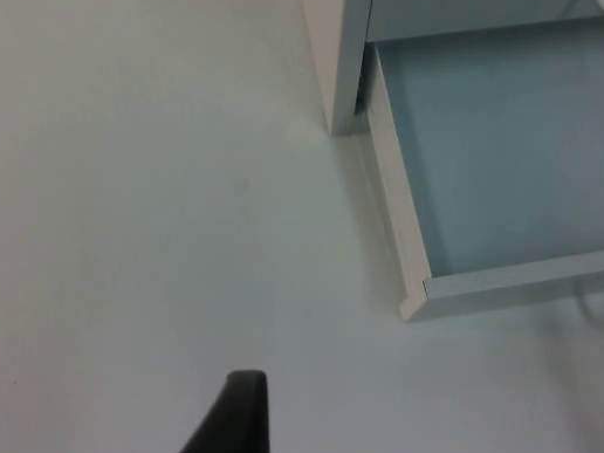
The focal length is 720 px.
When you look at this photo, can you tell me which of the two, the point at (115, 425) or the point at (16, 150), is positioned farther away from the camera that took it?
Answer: The point at (16, 150) is deeper.
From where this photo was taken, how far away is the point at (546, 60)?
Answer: Approximately 516 mm.
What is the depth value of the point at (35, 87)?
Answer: About 526 mm.
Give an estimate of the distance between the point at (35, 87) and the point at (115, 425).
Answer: I get 257 mm.
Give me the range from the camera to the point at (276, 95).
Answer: About 529 mm from the camera.
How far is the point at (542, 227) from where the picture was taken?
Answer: Approximately 480 mm.
